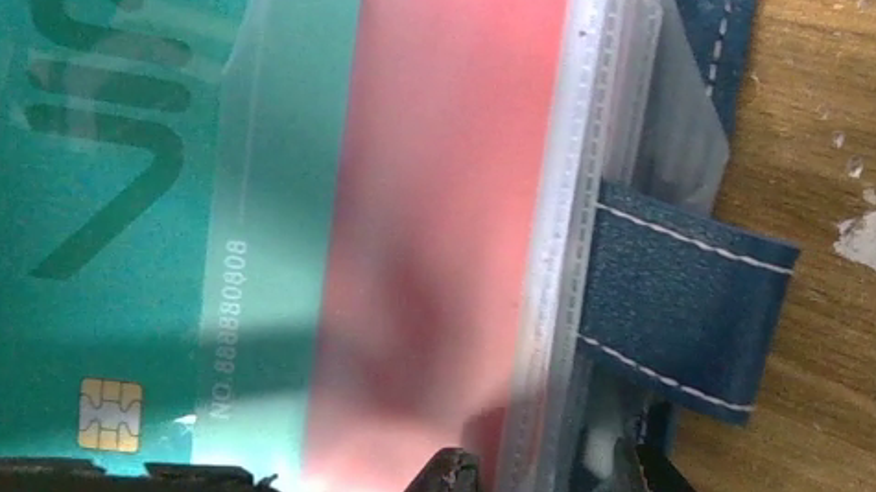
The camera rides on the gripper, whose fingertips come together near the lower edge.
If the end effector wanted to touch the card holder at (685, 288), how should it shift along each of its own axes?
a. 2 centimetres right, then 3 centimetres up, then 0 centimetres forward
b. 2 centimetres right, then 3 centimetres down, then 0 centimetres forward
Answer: a.
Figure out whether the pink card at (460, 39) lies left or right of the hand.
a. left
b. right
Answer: a.
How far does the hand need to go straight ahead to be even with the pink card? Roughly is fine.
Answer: 2 centimetres
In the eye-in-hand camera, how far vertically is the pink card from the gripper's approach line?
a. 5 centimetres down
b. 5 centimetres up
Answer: b.
